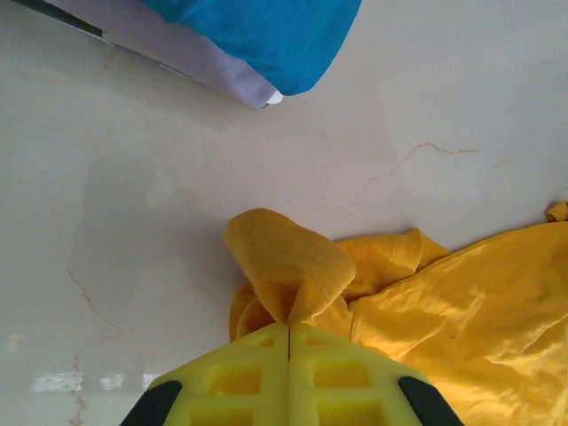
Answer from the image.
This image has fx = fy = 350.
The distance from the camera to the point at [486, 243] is 316 mm.
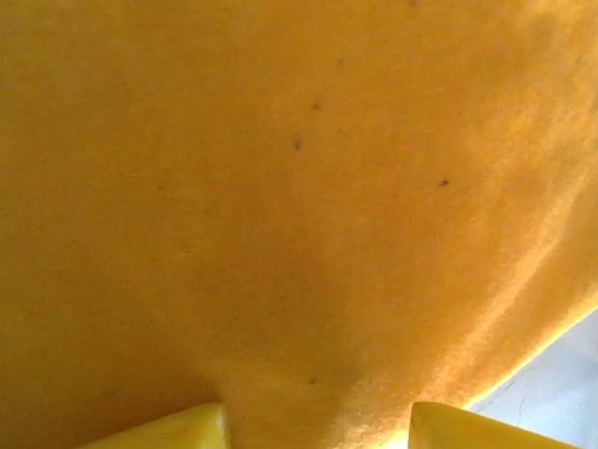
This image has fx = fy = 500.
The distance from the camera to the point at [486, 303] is 125 mm.
